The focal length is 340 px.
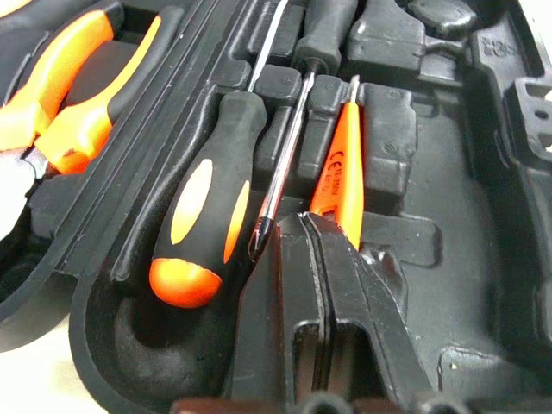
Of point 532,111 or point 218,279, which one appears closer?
point 218,279

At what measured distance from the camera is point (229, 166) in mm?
112

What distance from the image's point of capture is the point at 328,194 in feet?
0.367

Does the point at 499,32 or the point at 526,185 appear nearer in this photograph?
the point at 526,185

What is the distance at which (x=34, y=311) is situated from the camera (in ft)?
0.297

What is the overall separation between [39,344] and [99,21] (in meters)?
0.140

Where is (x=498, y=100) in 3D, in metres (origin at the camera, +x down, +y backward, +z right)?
(-0.044, -0.135, 0.090)

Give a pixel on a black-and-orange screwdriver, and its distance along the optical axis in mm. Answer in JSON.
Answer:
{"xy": [202, 224], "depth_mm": 100}

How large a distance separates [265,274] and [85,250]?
2.18 inches

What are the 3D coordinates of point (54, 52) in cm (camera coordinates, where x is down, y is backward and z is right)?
(-6.5, -13.8, -9.1)

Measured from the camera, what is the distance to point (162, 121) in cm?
11.8

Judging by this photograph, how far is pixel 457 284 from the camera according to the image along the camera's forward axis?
115 millimetres

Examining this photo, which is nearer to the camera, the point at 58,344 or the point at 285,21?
the point at 58,344

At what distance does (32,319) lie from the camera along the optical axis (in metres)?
0.092

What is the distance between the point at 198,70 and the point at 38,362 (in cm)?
11.2

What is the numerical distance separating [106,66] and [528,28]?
0.190m

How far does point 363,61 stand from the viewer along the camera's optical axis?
0.153 m

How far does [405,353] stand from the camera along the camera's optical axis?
0.055 meters

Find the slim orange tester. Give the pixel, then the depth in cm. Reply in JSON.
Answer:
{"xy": [342, 163], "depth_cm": 11.5}
